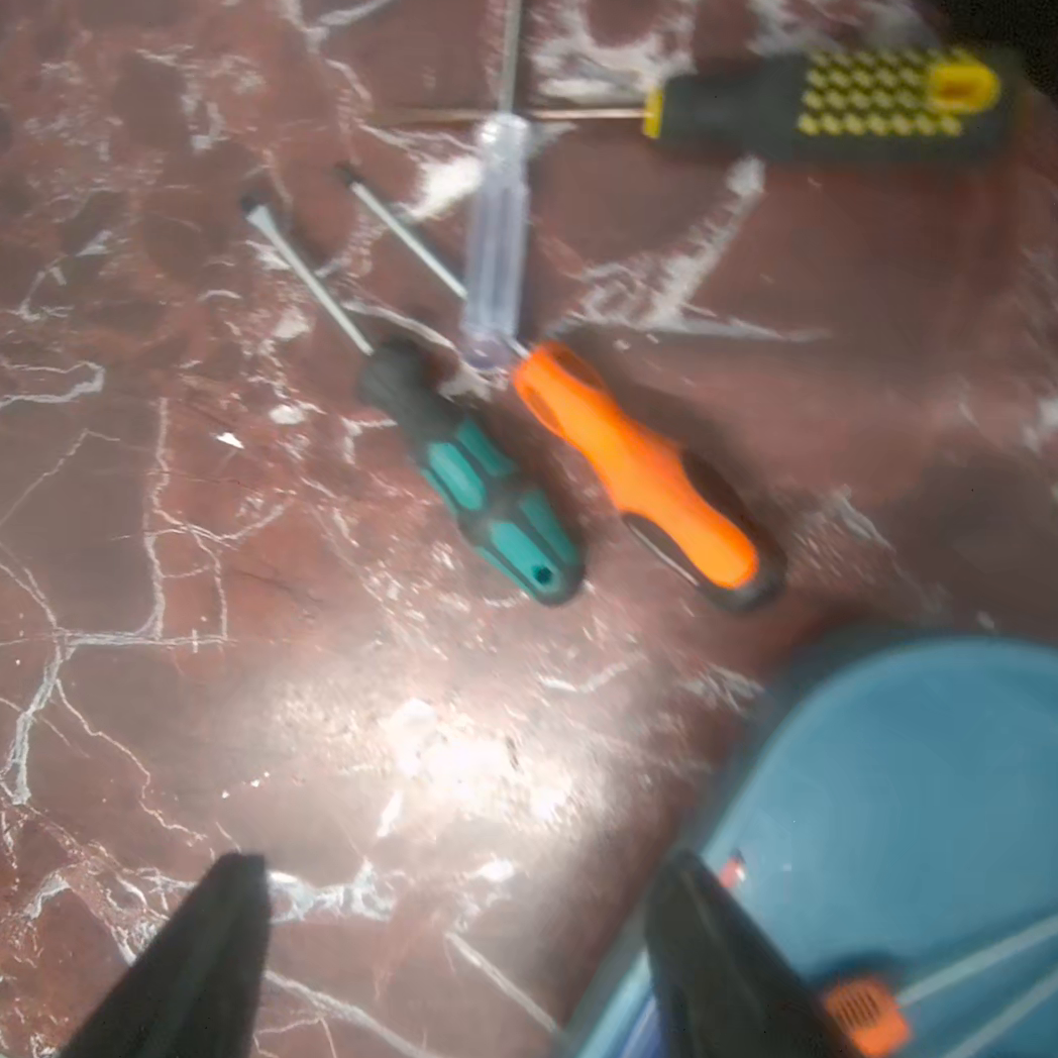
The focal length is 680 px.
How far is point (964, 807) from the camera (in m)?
0.210
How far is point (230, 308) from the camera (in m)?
0.264
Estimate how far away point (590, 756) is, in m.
0.242
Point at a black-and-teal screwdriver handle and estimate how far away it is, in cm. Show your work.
Position in the image: (499, 505)
Edges: (368, 357), (573, 595)
Span in pixels = sqrt((573 - 368)^2 + (595 - 357)^2) = 314 px
Physical span: about 9.9 cm
Distance = focal length * physical span / span in pixels = 680 * 9.9 / 314 = 21.4 cm
